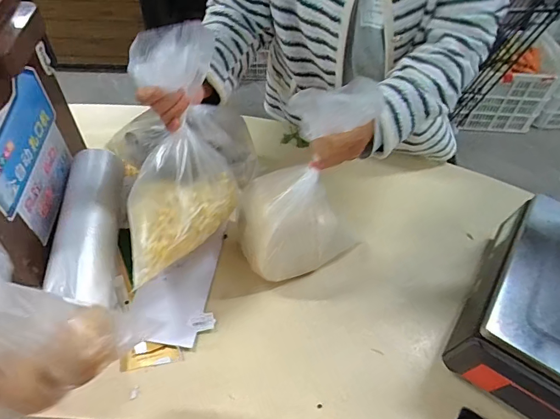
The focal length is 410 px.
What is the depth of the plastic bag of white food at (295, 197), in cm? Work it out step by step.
Opposite edges: (323, 89), (280, 281)
True size: about 29.3 cm
Apparent size = sqrt((323 - 280)^2 + (281 - 89)^2) = 197 px
Distance = focal length * true size / apparent size = 410 * 29.3 / 197 = 61.0 cm
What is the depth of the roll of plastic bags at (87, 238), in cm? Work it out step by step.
Opposite edges: (109, 151), (78, 303)
True size: about 26.4 cm
Apparent size = sqrt((109 - 78)^2 + (303 - 151)^2) = 155 px
Distance = focal length * true size / apparent size = 410 * 26.4 / 155 = 69.8 cm
